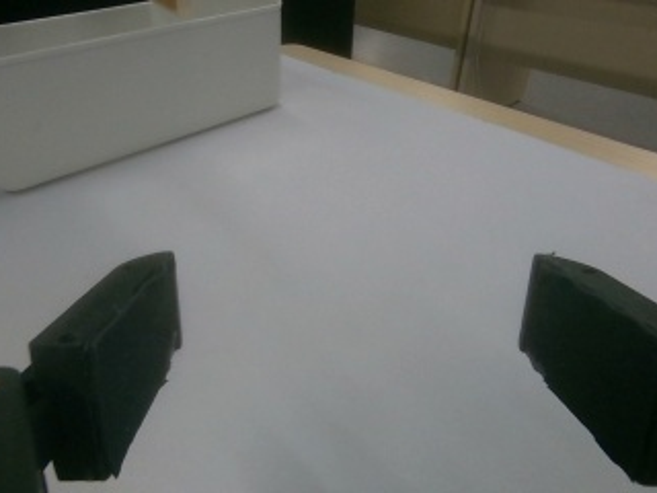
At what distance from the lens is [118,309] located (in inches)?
2.72

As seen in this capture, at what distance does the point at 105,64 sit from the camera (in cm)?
32.2

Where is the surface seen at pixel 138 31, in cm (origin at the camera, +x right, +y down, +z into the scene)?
(-14.2, -16.1, 32.6)

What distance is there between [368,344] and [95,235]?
197 mm

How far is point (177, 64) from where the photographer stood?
0.36 m

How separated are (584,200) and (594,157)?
117mm

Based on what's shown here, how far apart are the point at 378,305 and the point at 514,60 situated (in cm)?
166.0

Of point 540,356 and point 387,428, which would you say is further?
point 387,428

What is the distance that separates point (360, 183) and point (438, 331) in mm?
146

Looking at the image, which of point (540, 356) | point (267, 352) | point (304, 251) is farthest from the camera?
point (304, 251)

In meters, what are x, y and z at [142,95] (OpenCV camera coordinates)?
(-0.150, -0.122, 0.351)

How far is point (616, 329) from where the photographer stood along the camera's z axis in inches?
3.03

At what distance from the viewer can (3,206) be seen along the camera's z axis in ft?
1.03

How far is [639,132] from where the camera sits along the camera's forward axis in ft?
6.33

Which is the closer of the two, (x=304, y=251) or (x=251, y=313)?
(x=251, y=313)

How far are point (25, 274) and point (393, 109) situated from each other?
347mm

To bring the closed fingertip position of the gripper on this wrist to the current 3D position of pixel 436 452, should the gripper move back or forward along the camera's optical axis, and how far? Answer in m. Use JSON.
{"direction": "forward", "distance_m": 0.070}

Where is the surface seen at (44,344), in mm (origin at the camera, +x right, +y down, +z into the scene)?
(-40, 14, 60)

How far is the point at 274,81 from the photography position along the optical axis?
426 mm

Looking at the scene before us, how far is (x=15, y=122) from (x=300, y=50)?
1.384ft

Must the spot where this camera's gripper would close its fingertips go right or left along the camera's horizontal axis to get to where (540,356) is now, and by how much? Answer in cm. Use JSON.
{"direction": "right", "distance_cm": 4.2}

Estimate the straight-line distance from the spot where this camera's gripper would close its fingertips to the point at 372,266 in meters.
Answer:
0.16

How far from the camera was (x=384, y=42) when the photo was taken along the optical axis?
2.42 meters

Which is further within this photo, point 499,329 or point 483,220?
point 483,220

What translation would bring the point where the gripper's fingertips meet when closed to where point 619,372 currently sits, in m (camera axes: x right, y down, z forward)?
(0.045, 0.013, -0.035)

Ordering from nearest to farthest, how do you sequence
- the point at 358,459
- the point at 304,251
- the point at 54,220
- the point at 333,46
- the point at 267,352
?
1. the point at 358,459
2. the point at 267,352
3. the point at 304,251
4. the point at 54,220
5. the point at 333,46

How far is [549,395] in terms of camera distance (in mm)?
204
